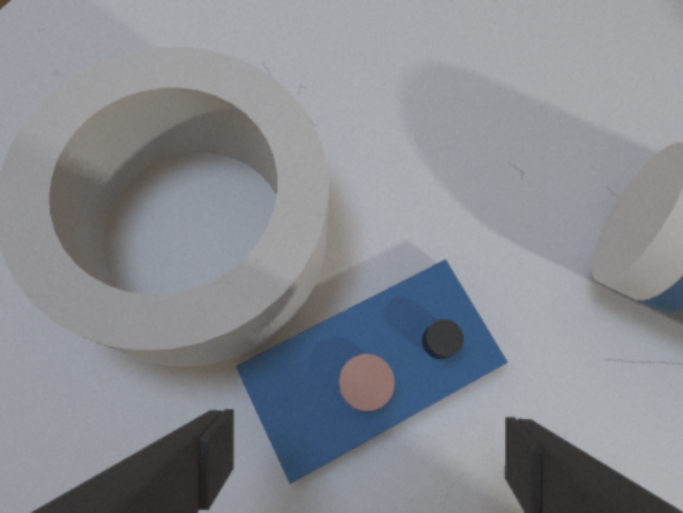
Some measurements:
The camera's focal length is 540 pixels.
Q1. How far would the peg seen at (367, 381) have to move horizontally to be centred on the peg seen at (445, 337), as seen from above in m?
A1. roughly 0.033 m

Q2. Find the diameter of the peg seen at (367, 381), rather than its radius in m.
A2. roughly 0.020 m

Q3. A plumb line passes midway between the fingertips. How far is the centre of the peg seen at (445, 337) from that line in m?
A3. roughly 0.048 m

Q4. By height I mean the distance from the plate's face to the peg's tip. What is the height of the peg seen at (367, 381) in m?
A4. roughly 0.007 m

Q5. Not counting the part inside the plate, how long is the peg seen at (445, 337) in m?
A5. roughly 0.010 m

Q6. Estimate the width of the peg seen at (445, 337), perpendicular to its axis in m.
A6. roughly 0.014 m

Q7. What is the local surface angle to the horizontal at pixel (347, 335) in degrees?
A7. roughly 0°

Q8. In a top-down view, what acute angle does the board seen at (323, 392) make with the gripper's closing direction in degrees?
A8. roughly 29°

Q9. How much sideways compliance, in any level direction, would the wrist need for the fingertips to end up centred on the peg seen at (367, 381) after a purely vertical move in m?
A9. roughly 0.020 m

